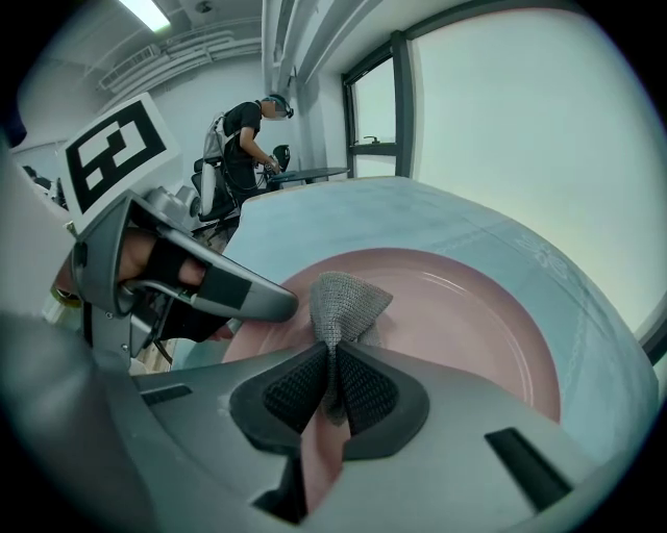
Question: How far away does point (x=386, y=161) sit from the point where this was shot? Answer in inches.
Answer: 47.7

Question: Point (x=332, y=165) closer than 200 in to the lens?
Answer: yes

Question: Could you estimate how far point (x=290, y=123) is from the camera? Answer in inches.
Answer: 70.6

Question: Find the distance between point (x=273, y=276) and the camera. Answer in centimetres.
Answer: 20.4

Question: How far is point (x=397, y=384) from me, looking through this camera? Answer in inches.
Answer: 2.1

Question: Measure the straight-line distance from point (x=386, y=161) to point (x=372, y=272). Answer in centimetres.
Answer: 145.2

